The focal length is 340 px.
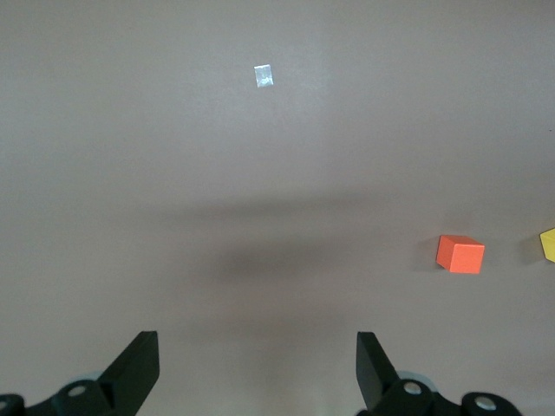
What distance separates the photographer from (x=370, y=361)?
124 mm

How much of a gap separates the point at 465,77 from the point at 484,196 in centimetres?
19.5

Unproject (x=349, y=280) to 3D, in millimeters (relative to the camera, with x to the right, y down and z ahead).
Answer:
(121, 119, 583)

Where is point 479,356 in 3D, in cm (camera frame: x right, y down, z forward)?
(37.4, 27.3, 62.6)

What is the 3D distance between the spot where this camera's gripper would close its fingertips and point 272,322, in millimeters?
452

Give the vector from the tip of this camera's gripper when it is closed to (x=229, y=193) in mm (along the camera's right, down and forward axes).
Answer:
(-72, -92, 379)

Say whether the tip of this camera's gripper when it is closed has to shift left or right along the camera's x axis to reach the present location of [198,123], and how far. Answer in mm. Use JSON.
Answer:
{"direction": "left", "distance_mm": 116}

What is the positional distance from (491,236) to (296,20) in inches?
18.77

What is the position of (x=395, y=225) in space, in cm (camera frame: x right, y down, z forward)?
(19.3, 2.3, 56.4)

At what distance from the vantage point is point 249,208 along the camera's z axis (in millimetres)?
550

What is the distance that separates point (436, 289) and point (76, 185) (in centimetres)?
63.2

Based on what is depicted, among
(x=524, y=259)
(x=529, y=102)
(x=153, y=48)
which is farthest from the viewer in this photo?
(x=524, y=259)

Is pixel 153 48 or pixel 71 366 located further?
pixel 71 366

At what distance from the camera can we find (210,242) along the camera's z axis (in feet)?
1.837

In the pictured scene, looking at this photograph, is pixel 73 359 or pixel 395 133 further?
pixel 73 359

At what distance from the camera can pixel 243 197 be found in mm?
545

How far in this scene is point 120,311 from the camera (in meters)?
0.582

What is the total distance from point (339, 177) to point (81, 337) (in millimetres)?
531

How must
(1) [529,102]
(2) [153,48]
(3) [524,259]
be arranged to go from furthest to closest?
(3) [524,259] → (1) [529,102] → (2) [153,48]

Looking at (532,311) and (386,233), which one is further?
(532,311)

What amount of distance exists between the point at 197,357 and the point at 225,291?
0.463ft

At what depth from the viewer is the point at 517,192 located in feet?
1.834

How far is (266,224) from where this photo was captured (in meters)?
0.556

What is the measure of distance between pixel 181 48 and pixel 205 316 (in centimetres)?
43.8

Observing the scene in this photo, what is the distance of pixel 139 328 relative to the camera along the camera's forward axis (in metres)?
0.590

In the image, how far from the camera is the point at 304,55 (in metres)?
0.501

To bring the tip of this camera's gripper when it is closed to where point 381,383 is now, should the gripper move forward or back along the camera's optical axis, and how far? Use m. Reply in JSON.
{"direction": "back", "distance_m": 0.050}
